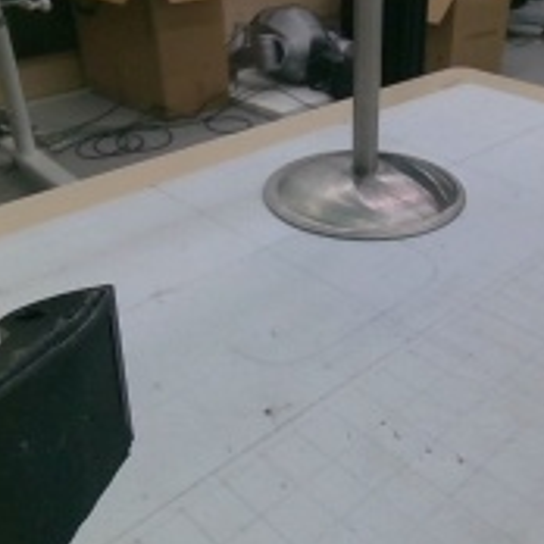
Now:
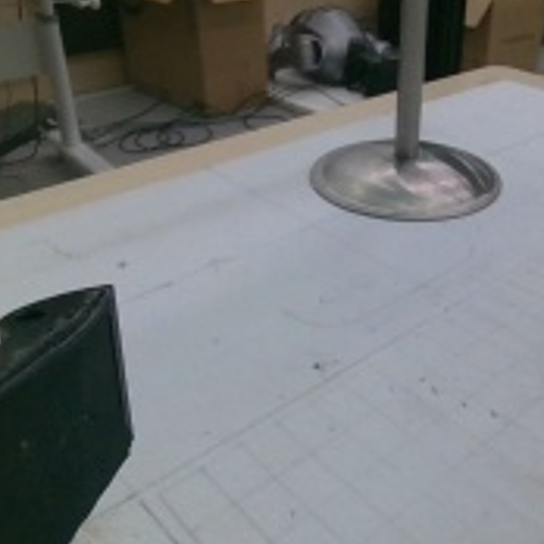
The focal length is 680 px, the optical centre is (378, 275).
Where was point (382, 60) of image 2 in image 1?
[345, 59]
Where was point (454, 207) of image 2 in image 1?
[417, 224]
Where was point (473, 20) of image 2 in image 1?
[436, 17]
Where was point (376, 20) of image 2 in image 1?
[339, 18]
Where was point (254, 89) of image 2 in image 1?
[216, 90]
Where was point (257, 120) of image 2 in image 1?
[220, 122]
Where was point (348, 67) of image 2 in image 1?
[311, 66]
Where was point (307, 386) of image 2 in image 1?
[258, 435]
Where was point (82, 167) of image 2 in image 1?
[37, 175]
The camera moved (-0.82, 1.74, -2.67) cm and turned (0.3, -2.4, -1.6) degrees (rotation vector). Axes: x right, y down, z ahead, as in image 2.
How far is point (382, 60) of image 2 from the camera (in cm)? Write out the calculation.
Same point in image 1: (345, 59)
Lens distortion: small
With the camera's turn undone = (345, 59) rotated by (-0.3, 2.4, 1.6) degrees = (380, 63)
Disparity in y = 63 - 60 = 3 px, too small to triangulate
Depth: about 248.0 cm
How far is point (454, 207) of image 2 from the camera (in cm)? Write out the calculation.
Same point in image 1: (417, 224)
Lens distortion: small
With the camera's turn undone = (417, 224) rotated by (-0.3, 2.4, 1.6) degrees = (447, 229)
Disparity in y = 229 - 207 = 22 px
Pixels from centre = 229 - 275 = -46 px
Depth = (focal length * move down - pixels from centre * move ahead) / disparity = (680 * 1.74 - (-46) * (-2.67)) / 22 = (1183.2 - 122.82) / 22 = 1060.38 / 22 = 48.2 cm
